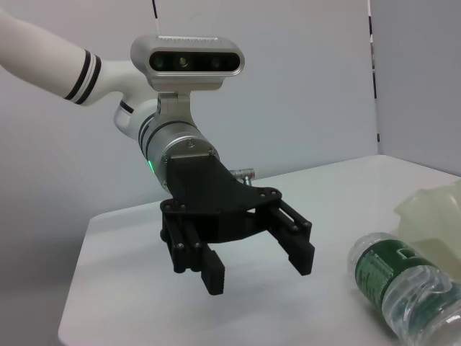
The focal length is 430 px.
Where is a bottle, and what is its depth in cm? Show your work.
Location: (403, 285)
Edges: (386, 323), (431, 263)
Size in pixels = sqrt((431 - 386)**2 + (323 - 263)**2) = 75 px
Real size ~ 5.8 cm
Distance from the camera = focal length * real size / size in pixels = 430 * 5.8 / 75 = 33.3 cm
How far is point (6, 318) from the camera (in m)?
0.822
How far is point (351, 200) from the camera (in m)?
0.676
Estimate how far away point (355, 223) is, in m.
0.590
